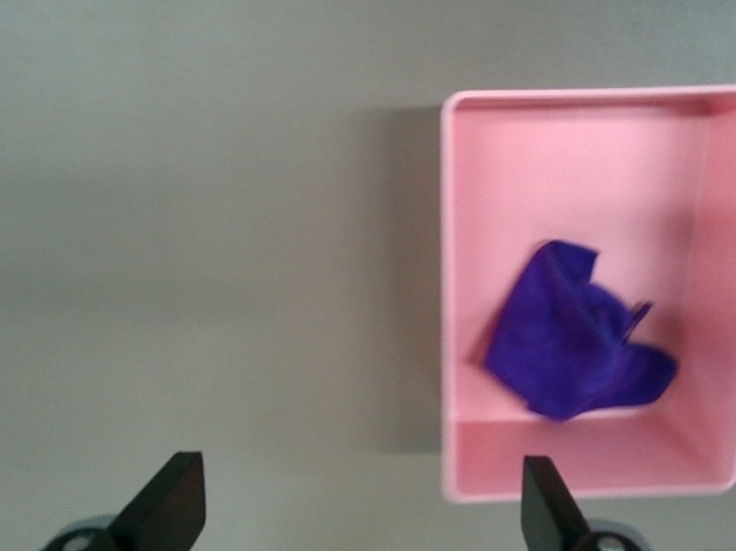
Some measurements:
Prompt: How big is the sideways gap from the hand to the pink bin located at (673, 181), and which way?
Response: right by 24.7 cm

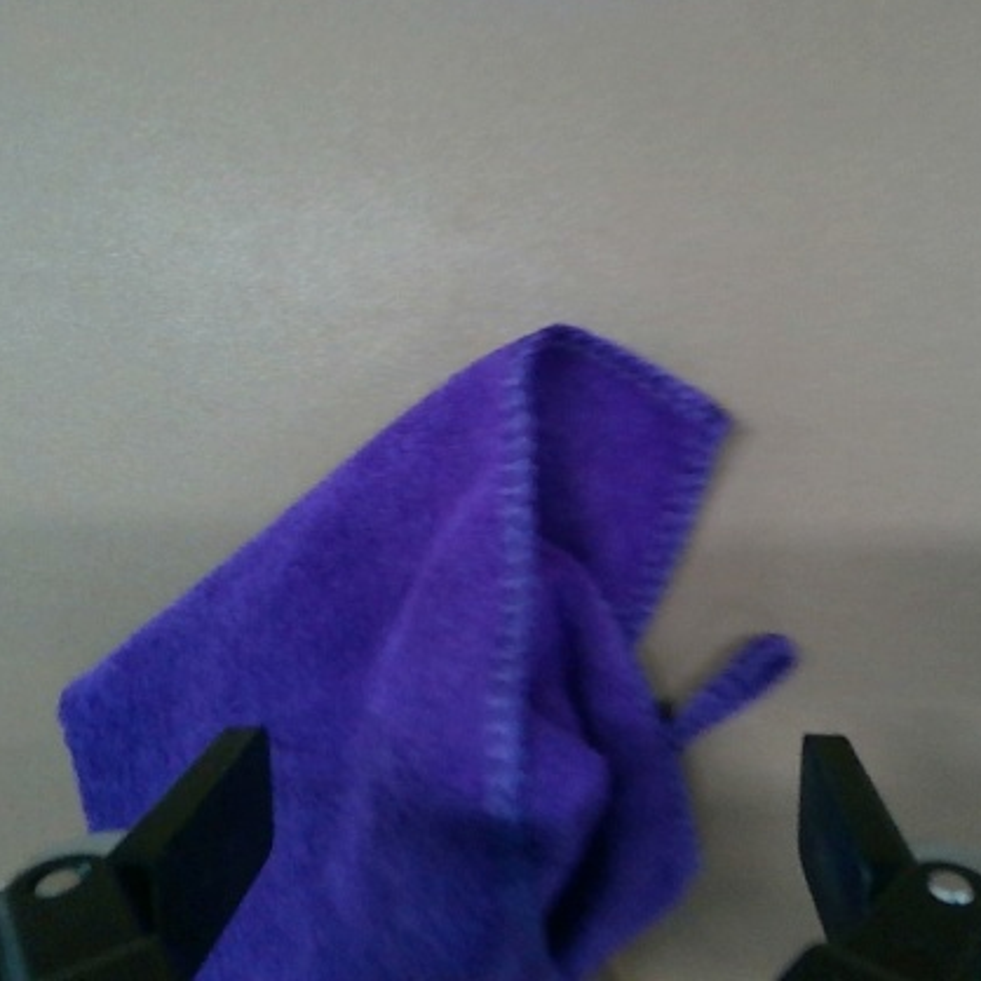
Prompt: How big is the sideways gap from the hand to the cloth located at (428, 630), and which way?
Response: left by 2.3 cm

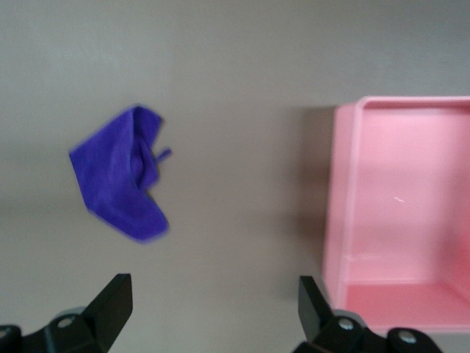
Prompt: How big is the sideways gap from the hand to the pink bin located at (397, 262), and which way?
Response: right by 28.8 cm

